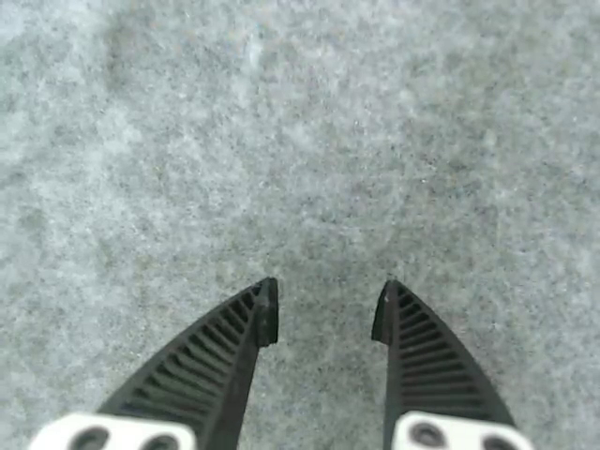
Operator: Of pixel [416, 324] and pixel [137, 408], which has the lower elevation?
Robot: pixel [416, 324]
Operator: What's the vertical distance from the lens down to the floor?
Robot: approximately 13.8 cm
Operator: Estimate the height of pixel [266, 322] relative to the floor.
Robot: approximately 2.3 cm
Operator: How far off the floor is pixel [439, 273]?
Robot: approximately 0.0 cm
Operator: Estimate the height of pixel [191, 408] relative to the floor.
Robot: approximately 5.3 cm
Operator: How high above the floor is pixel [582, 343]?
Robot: approximately 0.0 cm
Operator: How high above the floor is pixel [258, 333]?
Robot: approximately 2.3 cm
